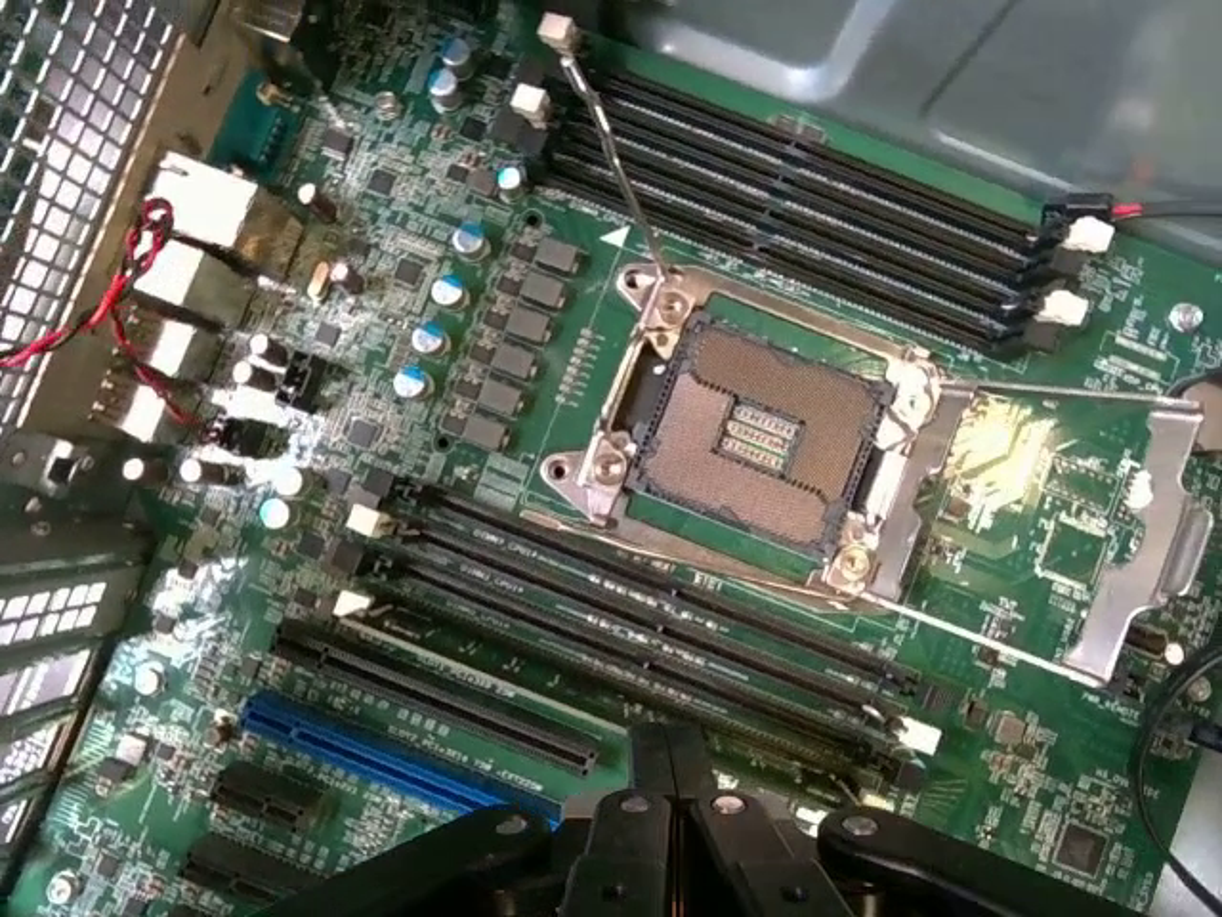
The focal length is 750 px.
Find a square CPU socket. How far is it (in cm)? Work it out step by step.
Pixel: (757, 444)
Opposite edges: (659, 399), (863, 475)
Apparent span = √((863 − 659)² + (475 − 399)²) = 218 px
Actual span ≈ 5.9 cm
Distance from the camera = focal length × actual span / apparent span = 750 × 5.9 / 218 = 20.3 cm
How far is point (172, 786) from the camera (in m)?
0.202
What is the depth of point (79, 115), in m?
0.157
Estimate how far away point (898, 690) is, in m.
0.194
